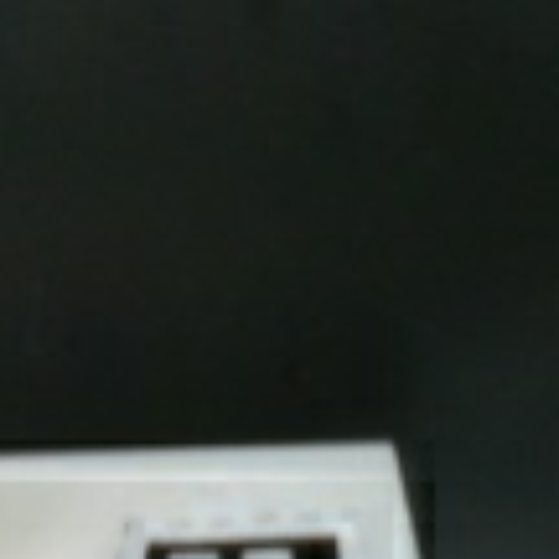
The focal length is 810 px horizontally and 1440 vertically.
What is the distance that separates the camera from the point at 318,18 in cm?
12.0

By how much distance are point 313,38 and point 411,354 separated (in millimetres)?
30

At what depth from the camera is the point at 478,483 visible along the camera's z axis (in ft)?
0.39

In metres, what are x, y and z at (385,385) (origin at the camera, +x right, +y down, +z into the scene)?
(0.016, 0.009, 0.120)

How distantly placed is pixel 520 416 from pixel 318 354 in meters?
0.03

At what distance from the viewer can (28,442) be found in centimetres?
12.1

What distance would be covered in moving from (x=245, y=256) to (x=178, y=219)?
0.01 metres

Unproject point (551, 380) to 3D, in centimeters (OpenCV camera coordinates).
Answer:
(4.0, 0.8, 11.9)

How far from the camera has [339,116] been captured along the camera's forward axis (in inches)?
4.71

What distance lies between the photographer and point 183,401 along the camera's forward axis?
121 mm

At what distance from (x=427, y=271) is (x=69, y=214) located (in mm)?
52

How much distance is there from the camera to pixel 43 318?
0.397 feet

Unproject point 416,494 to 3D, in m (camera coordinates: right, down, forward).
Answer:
(0.020, 0.018, 0.120)

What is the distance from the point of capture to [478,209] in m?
0.12

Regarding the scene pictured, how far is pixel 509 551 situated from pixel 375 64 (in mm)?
45

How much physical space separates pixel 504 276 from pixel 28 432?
0.07 metres

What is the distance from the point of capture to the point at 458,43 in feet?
0.39

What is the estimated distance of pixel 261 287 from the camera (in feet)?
0.39
